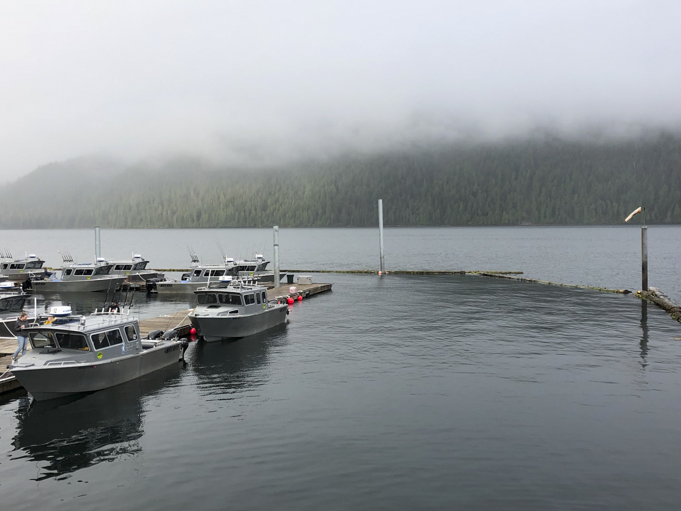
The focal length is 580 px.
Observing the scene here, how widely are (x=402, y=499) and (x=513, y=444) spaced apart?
195 inches

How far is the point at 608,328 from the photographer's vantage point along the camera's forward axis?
36437 mm

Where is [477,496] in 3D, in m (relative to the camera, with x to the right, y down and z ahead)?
(3.28, 5.77, 13.96)

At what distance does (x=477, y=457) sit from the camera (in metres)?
16.2

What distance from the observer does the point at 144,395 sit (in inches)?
870

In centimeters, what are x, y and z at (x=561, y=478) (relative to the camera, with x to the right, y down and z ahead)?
(559, 565, 1487)

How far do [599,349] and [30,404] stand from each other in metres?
26.6

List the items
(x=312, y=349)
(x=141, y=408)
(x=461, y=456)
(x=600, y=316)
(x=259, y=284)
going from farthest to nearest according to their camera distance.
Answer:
1. (x=259, y=284)
2. (x=600, y=316)
3. (x=312, y=349)
4. (x=141, y=408)
5. (x=461, y=456)

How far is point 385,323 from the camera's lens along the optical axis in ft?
128

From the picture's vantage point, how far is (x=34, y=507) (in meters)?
13.2

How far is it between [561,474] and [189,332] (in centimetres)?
2276

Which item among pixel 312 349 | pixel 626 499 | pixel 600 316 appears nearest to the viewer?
pixel 626 499

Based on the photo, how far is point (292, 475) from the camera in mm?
14983

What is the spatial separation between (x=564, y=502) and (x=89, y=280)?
183 feet

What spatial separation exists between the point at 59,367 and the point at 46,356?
3.03 feet

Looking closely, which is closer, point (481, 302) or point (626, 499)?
point (626, 499)

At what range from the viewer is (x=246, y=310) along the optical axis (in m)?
33.3

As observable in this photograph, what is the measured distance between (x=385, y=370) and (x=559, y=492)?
1231cm

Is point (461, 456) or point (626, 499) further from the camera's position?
point (461, 456)

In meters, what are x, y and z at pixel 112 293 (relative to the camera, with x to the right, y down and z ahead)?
(-24.10, 4.01, 59.99)

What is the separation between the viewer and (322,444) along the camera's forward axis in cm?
1711

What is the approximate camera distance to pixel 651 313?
4233cm

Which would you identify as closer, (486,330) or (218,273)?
(486,330)
